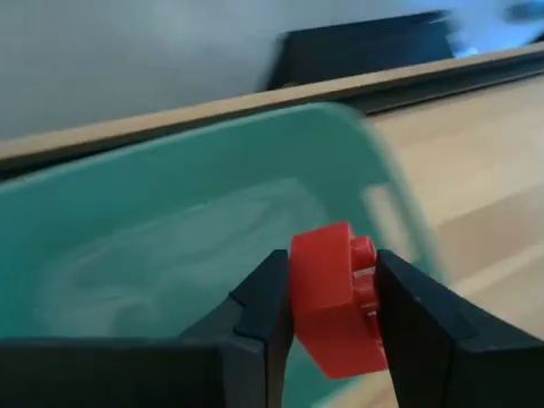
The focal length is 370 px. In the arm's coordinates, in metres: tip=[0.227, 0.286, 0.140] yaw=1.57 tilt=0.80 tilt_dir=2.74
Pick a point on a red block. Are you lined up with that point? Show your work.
Red block: at (334, 299)
Going straight down, the gripper lands at: (330, 271)
Error right in the picture ~ -0.008 m
Error up in the picture ~ -0.011 m
Picture right, in the arm's axes = (cos(yaw), sin(yaw)) = (cos(1.57), sin(1.57)) = (0.001, 1.000)
Picture up, in the arm's axes = (-sin(yaw), cos(yaw)) = (-1.000, 0.001)
Move = error right * picture right + error up * picture up = -0.008 * (0.001, 1.000) + (-0.011) * (-1.000, 0.001) = (0.011, -0.008) m
New position = tip + move = (0.227, 0.286) + (0.011, -0.008) = (0.238, 0.278) m
Distance to move = sqrt(0.011**2 + (-0.008)**2) = 0.014 m
Lined up (within 0.02 m)? 0.014 < 0.02, so yes
